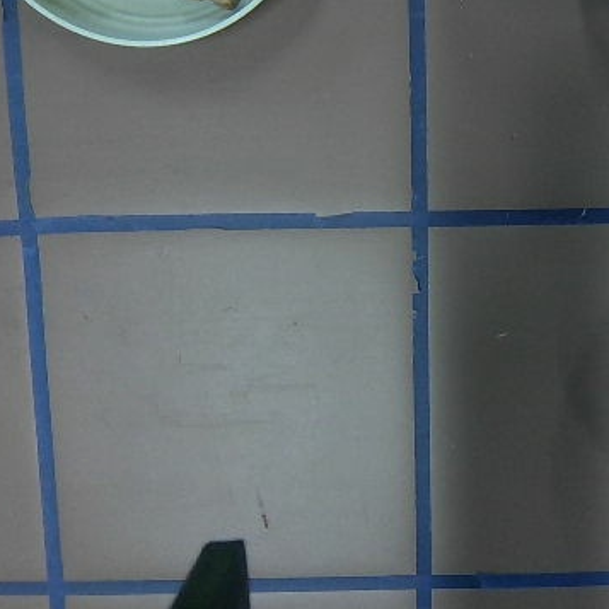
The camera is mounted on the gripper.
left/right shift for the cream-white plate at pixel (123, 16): Left: 189 millimetres.
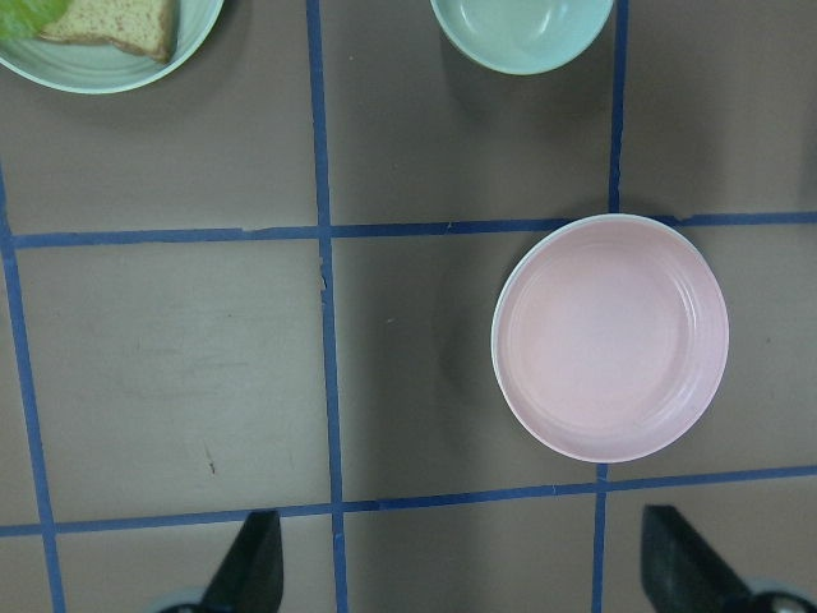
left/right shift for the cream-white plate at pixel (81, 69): Left: 254 millimetres.
